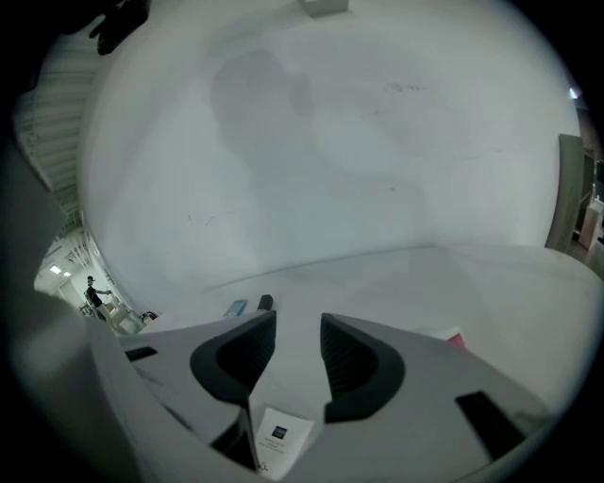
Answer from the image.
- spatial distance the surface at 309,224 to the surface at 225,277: 308 mm
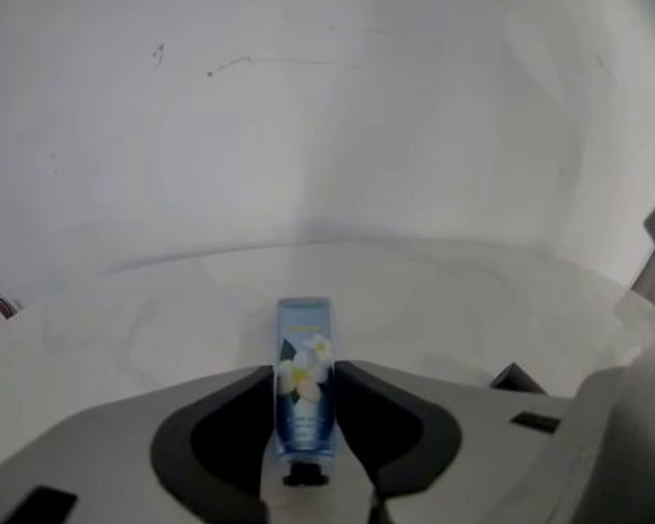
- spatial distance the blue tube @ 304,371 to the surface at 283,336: 23 mm
